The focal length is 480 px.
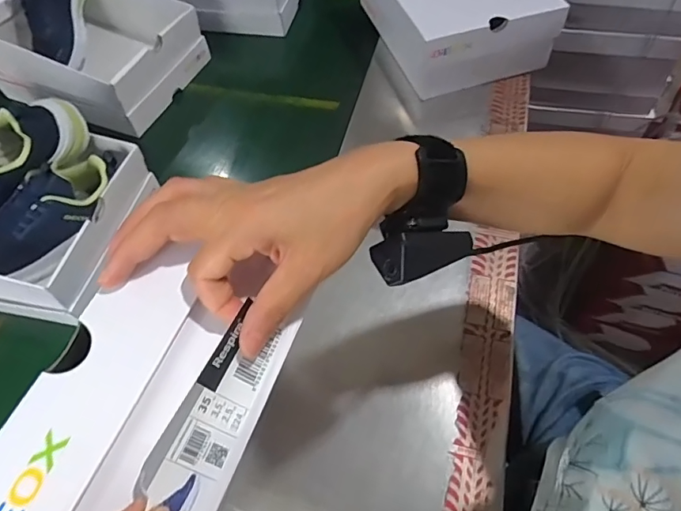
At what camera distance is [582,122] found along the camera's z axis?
134.3 cm

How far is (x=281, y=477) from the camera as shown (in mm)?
505

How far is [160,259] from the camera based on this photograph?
28.2cm

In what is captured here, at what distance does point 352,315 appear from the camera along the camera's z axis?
57.6cm

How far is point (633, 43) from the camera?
110.4 cm

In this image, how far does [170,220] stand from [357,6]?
897 millimetres

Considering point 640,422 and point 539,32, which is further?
point 539,32

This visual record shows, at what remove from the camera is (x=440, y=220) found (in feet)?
1.04

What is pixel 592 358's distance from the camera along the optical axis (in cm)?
65.1

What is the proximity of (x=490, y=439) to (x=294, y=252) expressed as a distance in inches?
13.81

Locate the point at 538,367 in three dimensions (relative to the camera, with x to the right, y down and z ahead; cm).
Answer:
(26.5, 14.9, 66.0)

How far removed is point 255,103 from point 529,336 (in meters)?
0.59

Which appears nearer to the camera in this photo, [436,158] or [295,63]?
[436,158]

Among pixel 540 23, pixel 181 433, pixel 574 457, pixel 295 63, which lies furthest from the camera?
pixel 295 63

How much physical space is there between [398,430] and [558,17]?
0.63 meters

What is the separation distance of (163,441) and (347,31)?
89.0cm

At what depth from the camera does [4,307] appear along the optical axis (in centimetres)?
63.4

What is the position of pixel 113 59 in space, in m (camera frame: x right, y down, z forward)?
(-0.451, -0.390, 0.931)

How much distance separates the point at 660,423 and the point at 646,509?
42 millimetres

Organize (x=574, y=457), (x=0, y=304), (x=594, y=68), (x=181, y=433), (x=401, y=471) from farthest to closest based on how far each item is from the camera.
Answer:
(x=594, y=68) > (x=0, y=304) > (x=401, y=471) > (x=574, y=457) > (x=181, y=433)

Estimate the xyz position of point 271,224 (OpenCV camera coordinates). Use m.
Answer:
(-0.038, -0.017, 0.264)

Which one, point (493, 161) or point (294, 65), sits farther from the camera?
point (294, 65)

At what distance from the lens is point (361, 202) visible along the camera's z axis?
0.28m
